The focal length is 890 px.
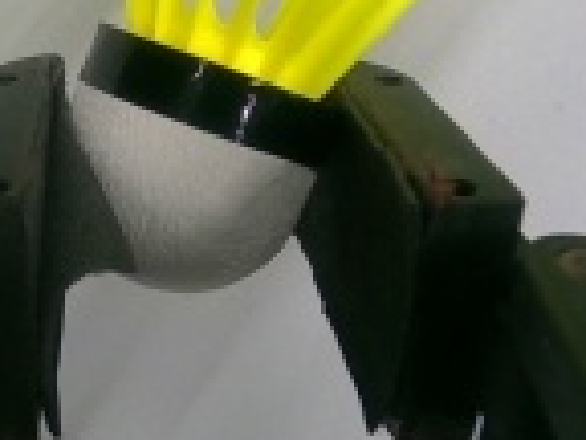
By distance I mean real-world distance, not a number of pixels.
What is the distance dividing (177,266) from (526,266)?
37 millimetres

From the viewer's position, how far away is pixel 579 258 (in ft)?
0.273

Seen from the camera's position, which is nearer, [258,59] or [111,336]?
[258,59]

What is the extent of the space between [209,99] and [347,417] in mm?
96

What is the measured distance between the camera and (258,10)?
91 mm

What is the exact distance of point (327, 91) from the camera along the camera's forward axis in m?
0.099

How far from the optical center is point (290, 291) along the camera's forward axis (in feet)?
0.527

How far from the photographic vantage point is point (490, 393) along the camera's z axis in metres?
0.085

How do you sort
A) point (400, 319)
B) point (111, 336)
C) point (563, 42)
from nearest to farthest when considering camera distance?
point (400, 319) → point (111, 336) → point (563, 42)

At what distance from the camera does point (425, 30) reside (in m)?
0.162

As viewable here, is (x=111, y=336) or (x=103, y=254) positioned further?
(x=111, y=336)

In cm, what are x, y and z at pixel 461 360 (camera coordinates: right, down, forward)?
(1.5, 1.3, 8.5)

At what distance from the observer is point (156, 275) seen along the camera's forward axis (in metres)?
0.098

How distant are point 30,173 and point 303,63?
0.030m

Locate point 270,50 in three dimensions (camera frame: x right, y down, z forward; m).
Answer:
(-0.003, -0.017, 0.090)

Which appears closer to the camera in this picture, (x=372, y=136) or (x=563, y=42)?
(x=372, y=136)

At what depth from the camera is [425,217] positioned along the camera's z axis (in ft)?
0.264

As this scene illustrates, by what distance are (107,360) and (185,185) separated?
2.66 inches

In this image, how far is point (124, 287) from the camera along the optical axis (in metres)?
0.149

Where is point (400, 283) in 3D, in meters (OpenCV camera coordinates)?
(0.009, 0.006, 0.083)

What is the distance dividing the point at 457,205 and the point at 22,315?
0.129 feet

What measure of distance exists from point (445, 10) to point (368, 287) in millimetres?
86

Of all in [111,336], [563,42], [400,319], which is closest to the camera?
[400,319]
